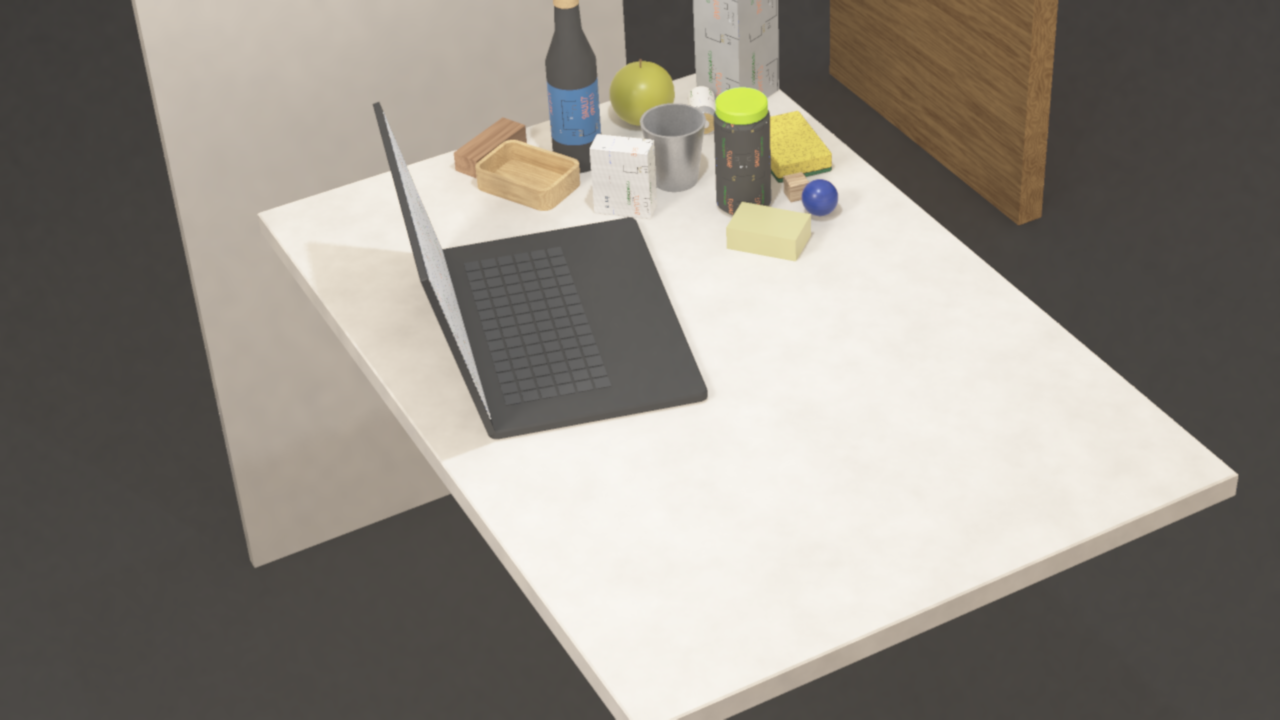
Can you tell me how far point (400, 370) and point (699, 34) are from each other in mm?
628

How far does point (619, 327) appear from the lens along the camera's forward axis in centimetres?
236.5

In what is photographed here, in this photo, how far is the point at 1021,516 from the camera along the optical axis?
211.6 cm

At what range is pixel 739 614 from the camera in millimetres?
2029

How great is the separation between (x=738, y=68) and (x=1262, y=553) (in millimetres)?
1207

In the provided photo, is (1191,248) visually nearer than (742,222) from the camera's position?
No

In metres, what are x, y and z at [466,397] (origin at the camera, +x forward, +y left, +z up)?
(2.301, 0.181, -0.039)

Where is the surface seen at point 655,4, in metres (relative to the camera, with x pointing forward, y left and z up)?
(4.715, -0.033, 0.761)

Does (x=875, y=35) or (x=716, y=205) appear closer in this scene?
(x=716, y=205)

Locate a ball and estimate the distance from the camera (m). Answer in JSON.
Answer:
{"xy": [820, 197], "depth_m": 2.505}

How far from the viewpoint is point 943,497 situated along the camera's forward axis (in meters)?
2.14

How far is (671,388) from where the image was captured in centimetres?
227.8

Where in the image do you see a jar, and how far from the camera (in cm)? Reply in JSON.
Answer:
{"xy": [742, 149], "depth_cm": 247.7}

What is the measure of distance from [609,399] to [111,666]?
50.12 inches

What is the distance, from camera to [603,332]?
2.36m

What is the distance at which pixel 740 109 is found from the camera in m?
2.46

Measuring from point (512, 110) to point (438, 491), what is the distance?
0.67m

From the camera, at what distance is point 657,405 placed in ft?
7.43

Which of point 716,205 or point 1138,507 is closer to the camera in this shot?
point 1138,507
